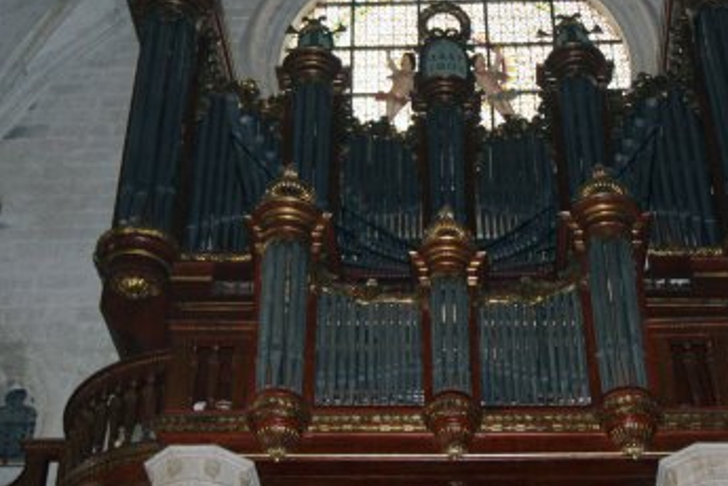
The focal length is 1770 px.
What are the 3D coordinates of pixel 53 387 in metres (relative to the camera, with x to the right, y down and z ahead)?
(-2.52, 1.17, 14.60)

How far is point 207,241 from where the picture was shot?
1256 centimetres

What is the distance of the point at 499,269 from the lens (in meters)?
12.6

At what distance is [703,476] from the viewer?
10.1 metres

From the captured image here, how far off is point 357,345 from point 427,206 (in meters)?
2.71

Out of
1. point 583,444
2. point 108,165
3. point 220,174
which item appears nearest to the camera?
point 583,444

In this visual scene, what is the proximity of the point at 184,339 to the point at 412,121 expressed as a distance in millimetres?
3919

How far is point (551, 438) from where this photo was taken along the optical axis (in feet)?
33.9

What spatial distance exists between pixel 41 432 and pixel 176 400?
13.0 ft

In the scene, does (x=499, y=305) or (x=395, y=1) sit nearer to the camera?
(x=499, y=305)

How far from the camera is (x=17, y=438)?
14392mm

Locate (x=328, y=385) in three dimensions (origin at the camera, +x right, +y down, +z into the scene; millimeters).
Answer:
(-214, 851, 10670)

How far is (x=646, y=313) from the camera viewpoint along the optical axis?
10922 mm

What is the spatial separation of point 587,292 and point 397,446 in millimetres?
1629

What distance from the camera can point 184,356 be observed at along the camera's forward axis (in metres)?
10.9

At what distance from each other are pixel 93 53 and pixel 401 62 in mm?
3077

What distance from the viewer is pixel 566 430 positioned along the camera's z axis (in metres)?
10.3

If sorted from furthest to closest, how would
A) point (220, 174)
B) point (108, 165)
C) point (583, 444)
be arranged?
1. point (108, 165)
2. point (220, 174)
3. point (583, 444)

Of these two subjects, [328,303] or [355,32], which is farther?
[355,32]

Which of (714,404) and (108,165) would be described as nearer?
(714,404)

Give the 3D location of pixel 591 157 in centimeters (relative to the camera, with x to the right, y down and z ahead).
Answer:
(174, -65, 1346)

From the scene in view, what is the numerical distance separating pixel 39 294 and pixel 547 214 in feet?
15.3

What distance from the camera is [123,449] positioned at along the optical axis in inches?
417
